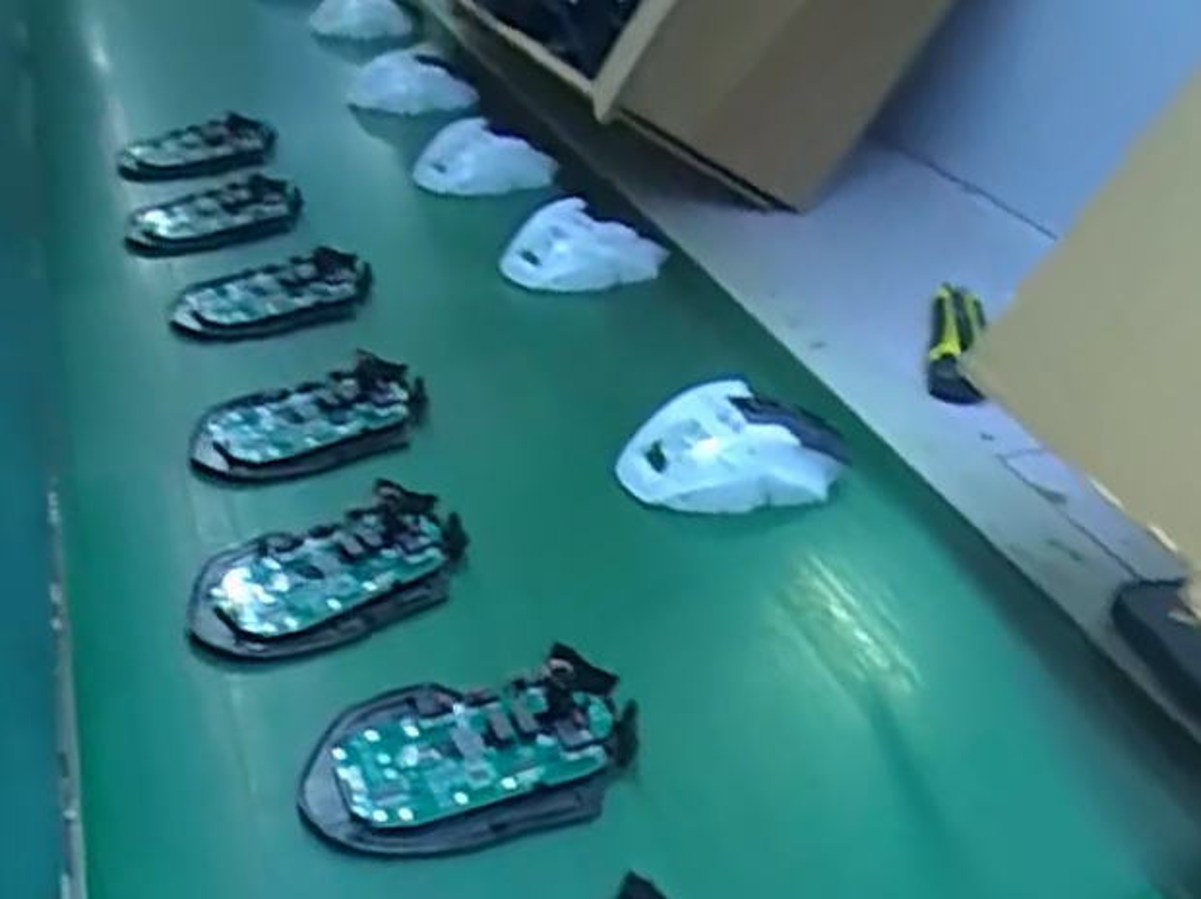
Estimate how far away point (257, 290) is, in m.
0.723
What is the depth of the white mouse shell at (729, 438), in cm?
60.9
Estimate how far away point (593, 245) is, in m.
0.793
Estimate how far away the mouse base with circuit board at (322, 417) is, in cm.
61.5
